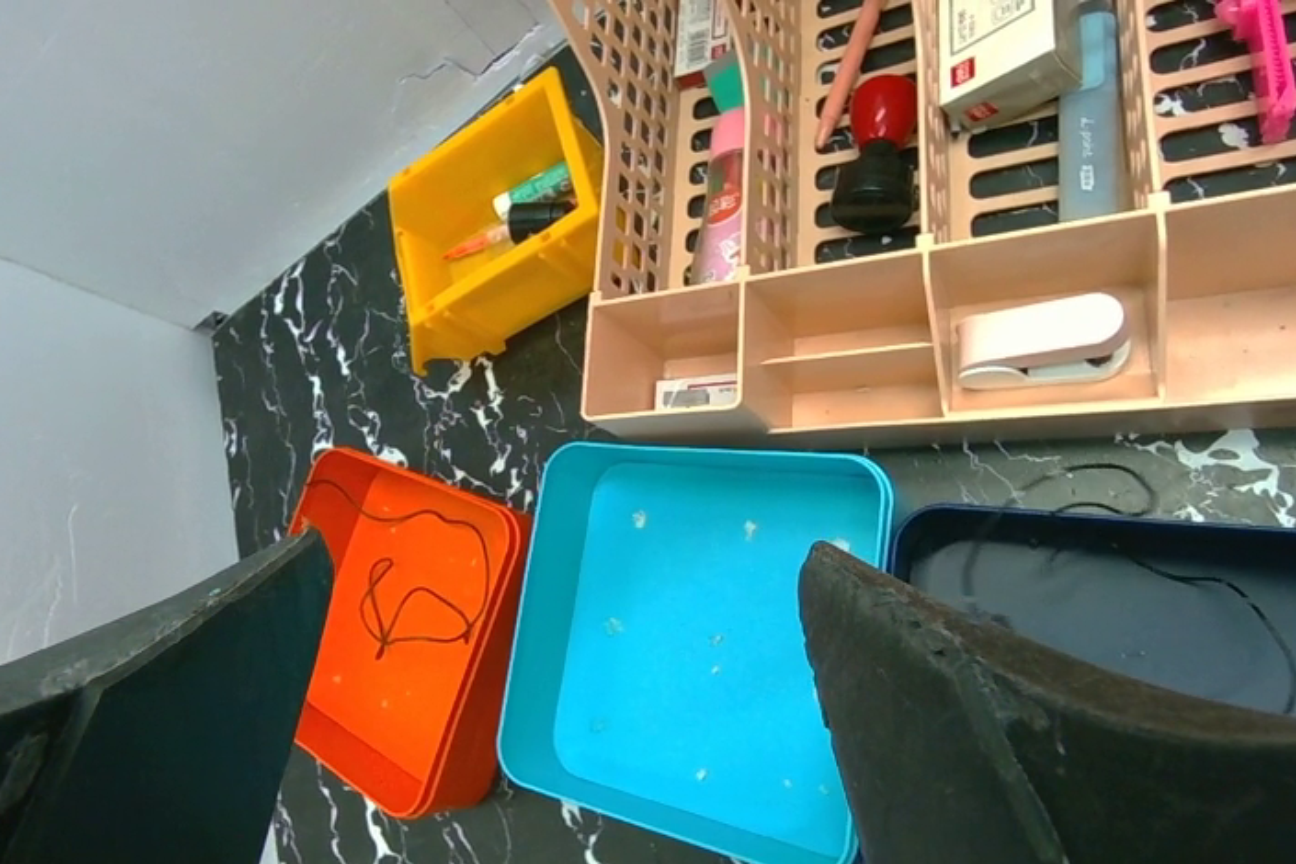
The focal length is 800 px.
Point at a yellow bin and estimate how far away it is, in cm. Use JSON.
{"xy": [480, 295], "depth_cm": 48.8}
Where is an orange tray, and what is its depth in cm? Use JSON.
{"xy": [399, 721], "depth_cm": 52.2}
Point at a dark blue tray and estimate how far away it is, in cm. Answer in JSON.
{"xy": [1168, 633], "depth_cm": 32.5}
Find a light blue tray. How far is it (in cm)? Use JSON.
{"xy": [664, 730], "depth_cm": 42.8}
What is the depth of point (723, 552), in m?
0.435
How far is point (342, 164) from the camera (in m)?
0.668
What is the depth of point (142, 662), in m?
0.085
